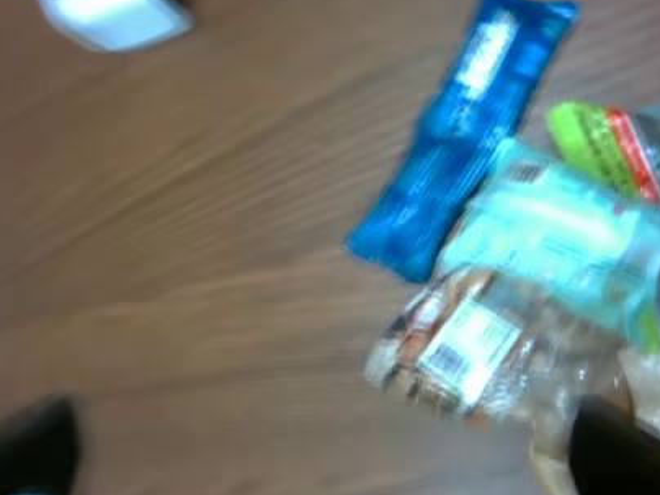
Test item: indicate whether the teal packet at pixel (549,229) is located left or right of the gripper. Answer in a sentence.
Aligning the TCP with the teal packet at pixel (549,229) requires a shift to the right.
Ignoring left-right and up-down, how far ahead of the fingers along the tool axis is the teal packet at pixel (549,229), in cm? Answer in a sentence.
The teal packet at pixel (549,229) lies ahead of the gripper tips, along the gripper axis, by 18 centimetres.
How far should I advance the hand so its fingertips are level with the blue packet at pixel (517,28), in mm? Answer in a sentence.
The approach depth from the fingertips to the blue packet at pixel (517,28) is about 259 millimetres.
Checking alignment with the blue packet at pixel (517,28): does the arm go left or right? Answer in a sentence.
The blue packet at pixel (517,28) lies to the gripper's right.
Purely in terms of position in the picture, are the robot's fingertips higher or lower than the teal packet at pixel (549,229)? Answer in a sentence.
The robot's fingertips are lower in the picture.
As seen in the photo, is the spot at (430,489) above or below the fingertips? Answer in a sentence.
The spot at (430,489) appears below the fingertips in the photo.
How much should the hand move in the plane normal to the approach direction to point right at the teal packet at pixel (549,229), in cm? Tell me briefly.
Move 12 centimetres to the right and 4 centimetres down.
